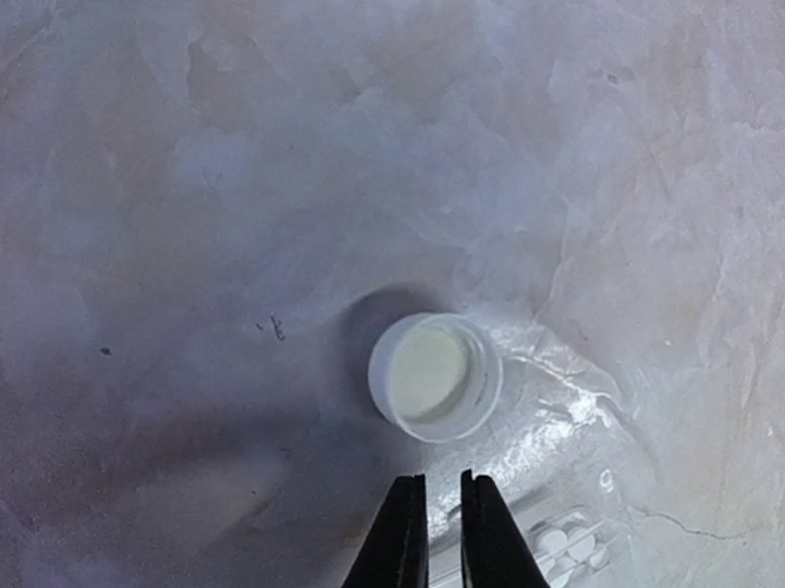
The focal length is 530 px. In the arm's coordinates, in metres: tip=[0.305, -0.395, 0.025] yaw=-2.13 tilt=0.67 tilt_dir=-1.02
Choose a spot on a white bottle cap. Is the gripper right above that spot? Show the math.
White bottle cap: pixel (432, 367)
Where the gripper would land: (418, 472)
Error right in the picture ≈ 0.004 m
Error up in the picture ≈ 0.024 m
Picture right, in the arm's axes = (cos(yaw), sin(yaw)) = (cos(-2.13), sin(-2.13)) = (-0.531, -0.848)
Picture up, in the arm's axes = (-sin(yaw), cos(yaw)) = (0.848, -0.531)
Move = error right × picture right + error up × picture up = 0.004 × (-0.531, -0.848) + 0.024 × (0.848, -0.531) = (0.018, -0.016) m
New position = tip + move = (0.305, -0.395) + (0.018, -0.016) = (0.323, -0.411) m
Distance to move = √(0.018² + (-0.016)²) = 0.024 m
Lined up (within 0.02 m)? 0.024 ≥ 0.02, so no
